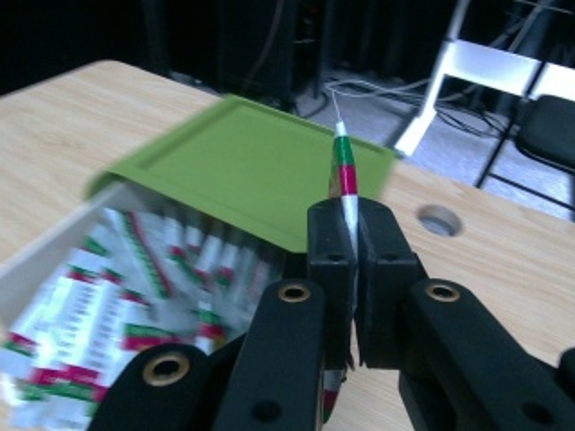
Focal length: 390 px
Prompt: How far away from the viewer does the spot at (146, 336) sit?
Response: Approx. 209 mm

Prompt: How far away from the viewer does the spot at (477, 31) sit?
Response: Approx. 1691 mm

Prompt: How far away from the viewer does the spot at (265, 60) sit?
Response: Approx. 1389 mm

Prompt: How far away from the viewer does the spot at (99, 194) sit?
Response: Approx. 225 mm

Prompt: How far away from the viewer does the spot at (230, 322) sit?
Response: Approx. 200 mm

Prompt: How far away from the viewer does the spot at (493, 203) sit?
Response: Approx. 443 mm

